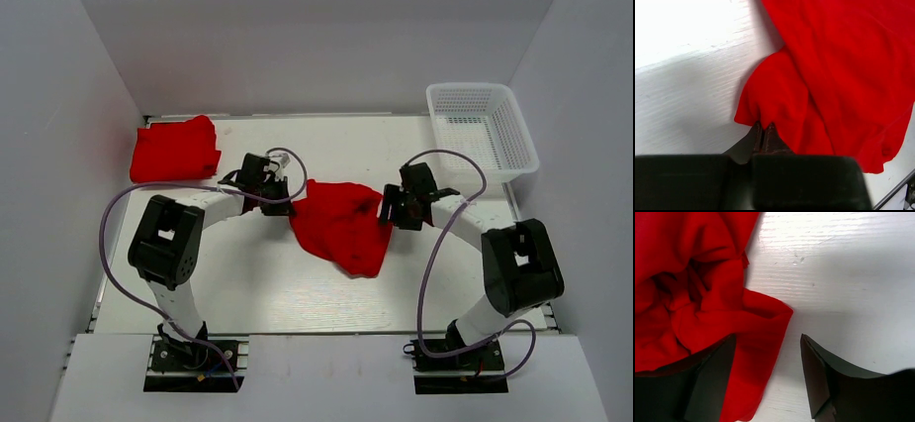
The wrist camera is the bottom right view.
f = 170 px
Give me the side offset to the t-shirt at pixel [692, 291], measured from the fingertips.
For the t-shirt at pixel [692, 291]: 0.07 metres left.
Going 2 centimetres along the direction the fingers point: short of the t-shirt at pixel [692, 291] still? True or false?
true
